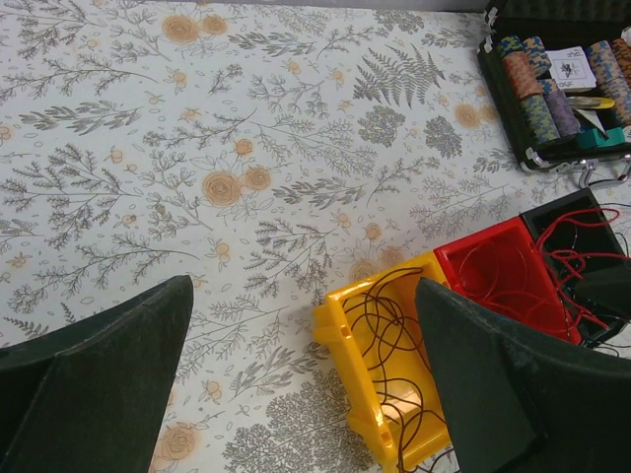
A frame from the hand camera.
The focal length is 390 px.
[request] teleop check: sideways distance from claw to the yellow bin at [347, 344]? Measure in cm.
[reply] I'd say 3.4 cm to the right.
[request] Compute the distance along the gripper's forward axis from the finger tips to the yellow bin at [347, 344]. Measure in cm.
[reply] Close to 5.6 cm.
